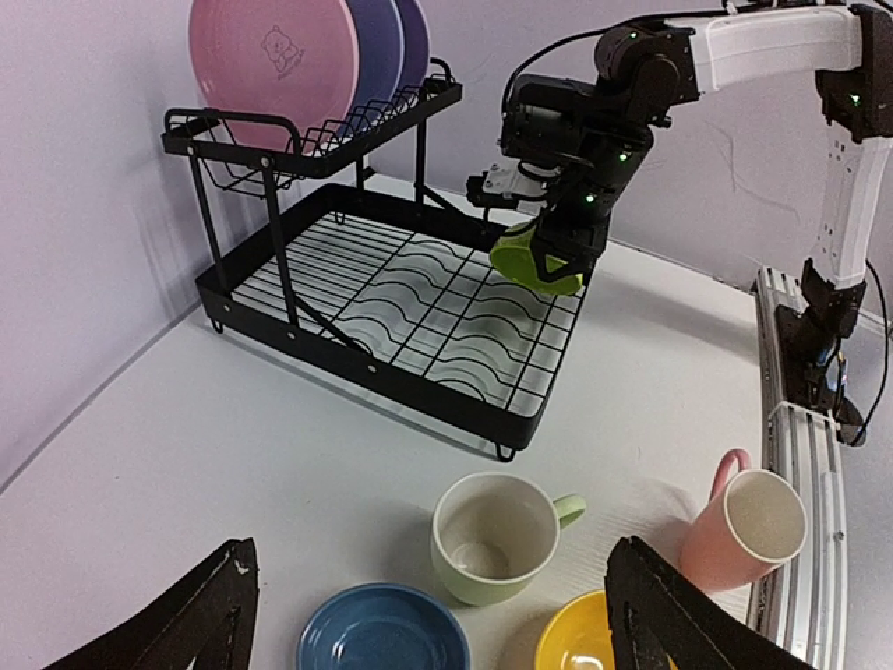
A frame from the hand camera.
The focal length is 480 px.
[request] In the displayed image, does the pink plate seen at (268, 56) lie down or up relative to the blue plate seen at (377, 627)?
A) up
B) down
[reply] A
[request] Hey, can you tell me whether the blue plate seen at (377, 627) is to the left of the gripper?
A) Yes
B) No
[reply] A
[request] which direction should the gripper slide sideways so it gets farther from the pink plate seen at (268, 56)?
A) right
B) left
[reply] A
